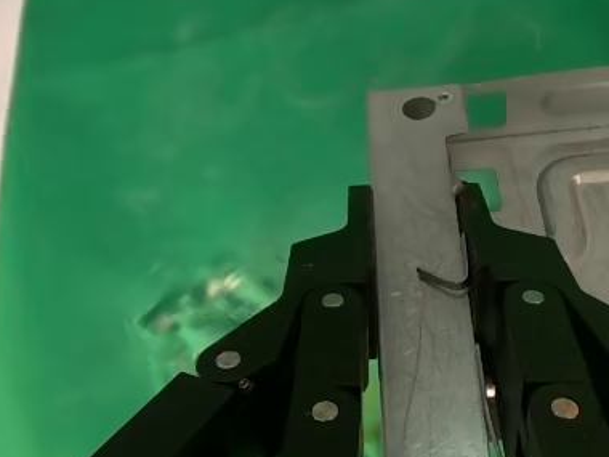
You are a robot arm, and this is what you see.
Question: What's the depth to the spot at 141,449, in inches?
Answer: 3.7

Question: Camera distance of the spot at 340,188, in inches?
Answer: 9.6

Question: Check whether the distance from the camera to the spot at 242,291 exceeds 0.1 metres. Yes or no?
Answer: Yes

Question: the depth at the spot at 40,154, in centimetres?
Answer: 30.1

